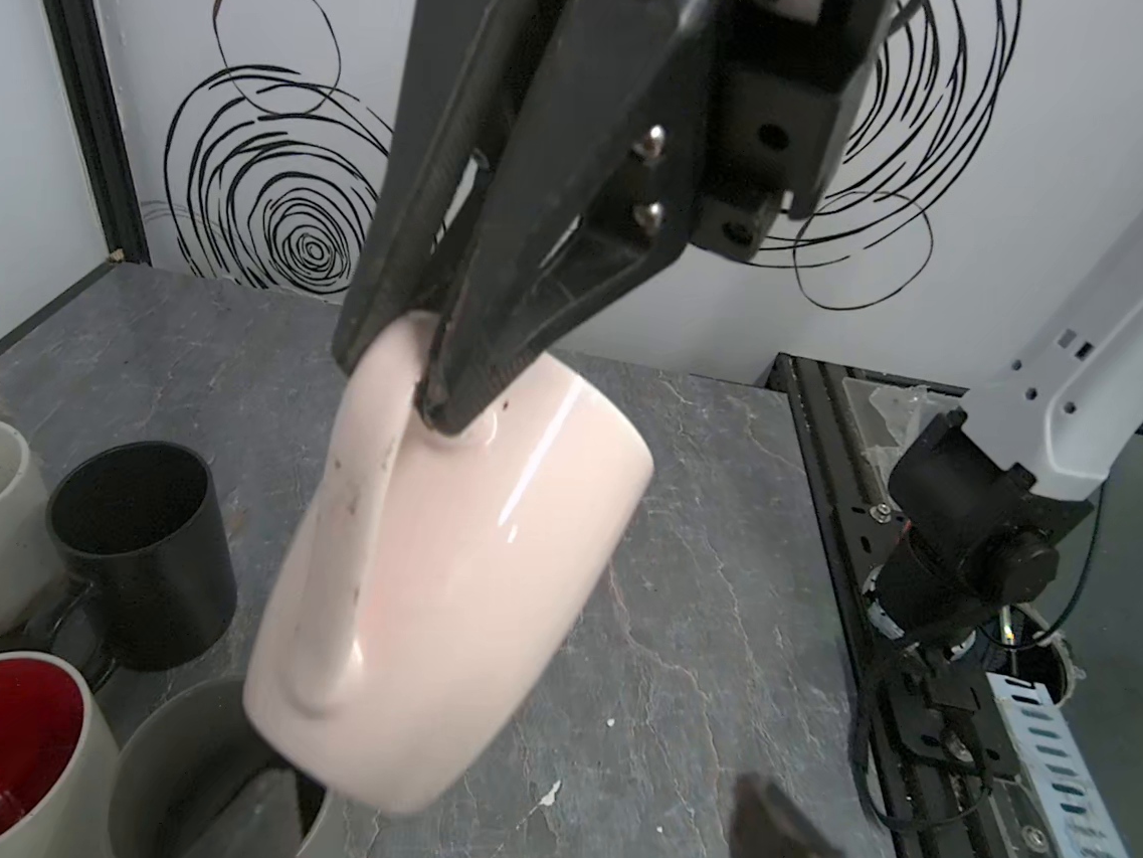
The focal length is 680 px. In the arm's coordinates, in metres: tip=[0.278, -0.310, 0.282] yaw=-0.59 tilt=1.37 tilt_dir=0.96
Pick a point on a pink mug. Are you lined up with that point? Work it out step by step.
Pink mug: pixel (462, 584)
Going straight down, the gripper lands: below the picture
Error right in the picture: about -0.007 m
Error up in the picture: about 0.050 m
Picture right, in the arm's axes = (cos(yaw), sin(yaw)) = (cos(-0.59), sin(-0.59)) = (0.831, -0.556)
Picture up, in the arm's axes = (-sin(yaw), cos(yaw)) = (0.556, 0.831)
Move = error right * picture right + error up * picture up = -0.007 * (0.831, -0.556) + 0.050 * (0.556, 0.831) = (0.022, 0.045) m
New position = tip + move = (0.278, -0.310) + (0.022, 0.045) = (0.300, -0.265) m
Distance to move = sqrt(0.022^2 + 0.045^2) = 0.050 m
Lined up (within 0.02 m)? 0.050 >= 0.02, so no
